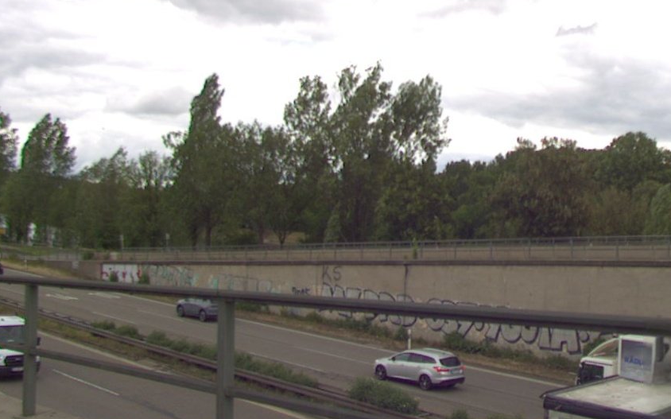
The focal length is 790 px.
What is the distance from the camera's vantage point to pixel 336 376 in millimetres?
35993

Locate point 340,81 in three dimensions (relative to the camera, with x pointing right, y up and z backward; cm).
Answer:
(57, 1133, -7285)

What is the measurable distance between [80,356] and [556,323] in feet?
76.4

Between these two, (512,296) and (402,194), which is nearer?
(512,296)

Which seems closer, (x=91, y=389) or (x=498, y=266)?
(x=91, y=389)

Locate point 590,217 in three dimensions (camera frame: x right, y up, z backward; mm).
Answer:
(16015, -487, -48451)

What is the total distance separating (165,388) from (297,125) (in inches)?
1737

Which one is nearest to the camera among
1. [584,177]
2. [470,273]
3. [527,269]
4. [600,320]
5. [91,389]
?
[91,389]

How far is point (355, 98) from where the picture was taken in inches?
2708

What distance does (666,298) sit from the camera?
33866mm

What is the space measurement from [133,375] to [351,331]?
1643cm

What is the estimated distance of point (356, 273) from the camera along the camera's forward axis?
49.1m

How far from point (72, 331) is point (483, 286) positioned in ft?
72.9

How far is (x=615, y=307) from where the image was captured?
35.8 meters

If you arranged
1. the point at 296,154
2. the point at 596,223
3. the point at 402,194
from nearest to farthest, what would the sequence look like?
the point at 596,223 < the point at 402,194 < the point at 296,154

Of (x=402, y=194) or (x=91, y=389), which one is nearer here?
(x=91, y=389)

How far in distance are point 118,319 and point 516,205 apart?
1068 inches

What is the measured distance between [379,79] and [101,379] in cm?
4259

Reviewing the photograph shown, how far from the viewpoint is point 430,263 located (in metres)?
53.3

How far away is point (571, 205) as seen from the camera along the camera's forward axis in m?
49.1

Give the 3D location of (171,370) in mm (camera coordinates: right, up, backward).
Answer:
(-7173, -6924, -36023)

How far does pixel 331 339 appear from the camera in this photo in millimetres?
47141

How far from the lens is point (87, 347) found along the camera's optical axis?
137 feet
